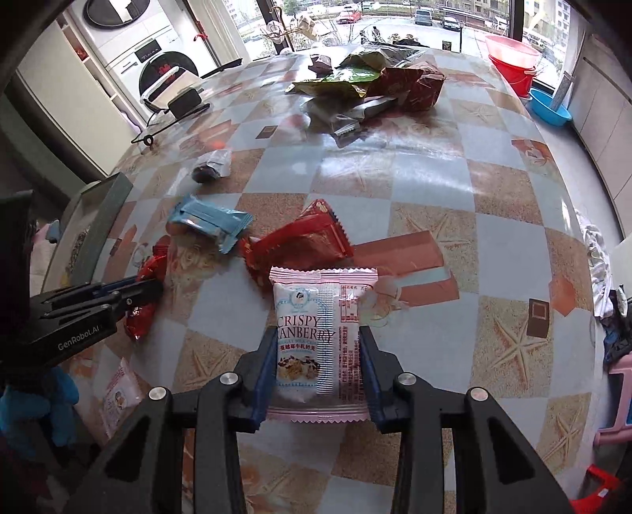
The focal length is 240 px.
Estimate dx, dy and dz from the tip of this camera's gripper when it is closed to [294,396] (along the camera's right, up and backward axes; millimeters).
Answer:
(-12, -24, 24)

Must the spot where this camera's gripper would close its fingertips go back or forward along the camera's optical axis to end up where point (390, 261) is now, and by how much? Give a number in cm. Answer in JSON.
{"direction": "forward", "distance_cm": 2.9}

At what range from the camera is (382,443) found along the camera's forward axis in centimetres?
11.3

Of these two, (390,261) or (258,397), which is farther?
(390,261)

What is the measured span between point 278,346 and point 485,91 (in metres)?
0.409

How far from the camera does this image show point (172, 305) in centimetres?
18.4

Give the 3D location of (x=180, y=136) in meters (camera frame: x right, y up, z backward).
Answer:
(-0.239, 0.230, -0.333)

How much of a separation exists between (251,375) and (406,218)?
0.476 ft

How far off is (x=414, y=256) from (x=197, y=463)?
15.9cm

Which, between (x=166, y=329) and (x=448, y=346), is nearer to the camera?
(x=448, y=346)

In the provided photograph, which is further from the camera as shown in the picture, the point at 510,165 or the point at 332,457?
the point at 510,165

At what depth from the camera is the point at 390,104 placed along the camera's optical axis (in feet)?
0.739

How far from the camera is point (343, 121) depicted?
0.217 m

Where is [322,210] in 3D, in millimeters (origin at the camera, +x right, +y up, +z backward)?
(3, 40, -162)

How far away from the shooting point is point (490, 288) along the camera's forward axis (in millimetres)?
133

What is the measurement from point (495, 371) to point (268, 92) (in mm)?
454

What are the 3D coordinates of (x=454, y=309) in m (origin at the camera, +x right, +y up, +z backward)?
(0.085, -0.025, -0.135)

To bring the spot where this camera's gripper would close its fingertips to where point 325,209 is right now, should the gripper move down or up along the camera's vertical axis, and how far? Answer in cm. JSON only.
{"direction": "up", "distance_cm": 7.7}

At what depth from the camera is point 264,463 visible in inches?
4.69

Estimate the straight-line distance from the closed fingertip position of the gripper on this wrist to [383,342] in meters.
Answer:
0.040

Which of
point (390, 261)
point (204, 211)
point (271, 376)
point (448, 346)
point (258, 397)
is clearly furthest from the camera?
point (204, 211)

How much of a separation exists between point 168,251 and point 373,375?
8.63 inches

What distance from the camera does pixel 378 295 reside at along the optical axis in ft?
0.497

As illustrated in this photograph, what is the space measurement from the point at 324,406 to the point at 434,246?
123 millimetres

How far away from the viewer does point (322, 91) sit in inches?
9.47

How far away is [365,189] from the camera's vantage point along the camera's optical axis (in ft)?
0.619

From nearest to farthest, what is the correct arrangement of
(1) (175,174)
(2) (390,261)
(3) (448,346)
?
(3) (448,346) → (2) (390,261) → (1) (175,174)
